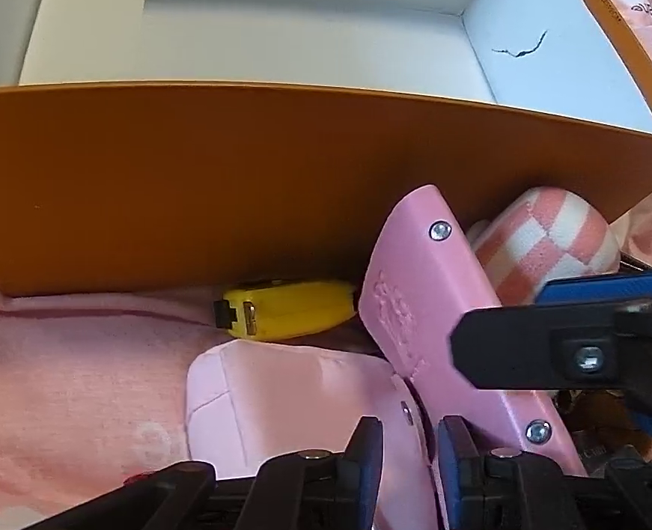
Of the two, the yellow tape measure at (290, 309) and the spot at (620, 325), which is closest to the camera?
The spot at (620, 325)

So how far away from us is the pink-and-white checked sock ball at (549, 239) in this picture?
0.184 m

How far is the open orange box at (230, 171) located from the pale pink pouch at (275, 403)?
0.073 m

